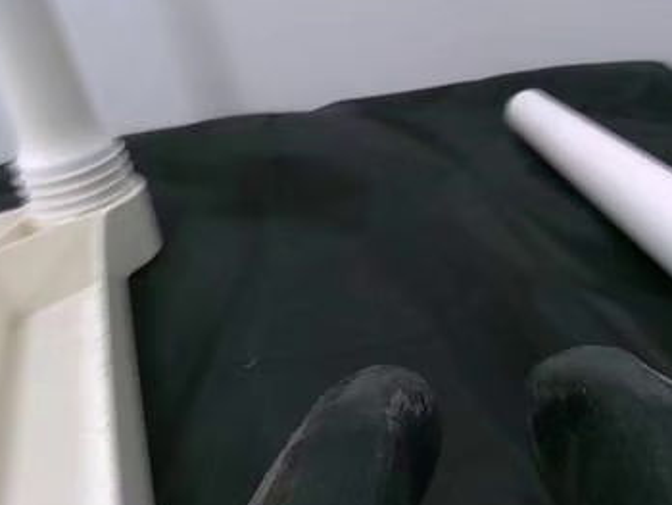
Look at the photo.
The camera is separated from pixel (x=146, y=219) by 42 cm.
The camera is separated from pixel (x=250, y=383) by 29 cm.
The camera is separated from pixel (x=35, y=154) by 40 cm.
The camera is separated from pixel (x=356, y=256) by 37 cm.
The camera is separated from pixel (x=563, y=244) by 34 cm.
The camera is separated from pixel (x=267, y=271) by 38 cm.
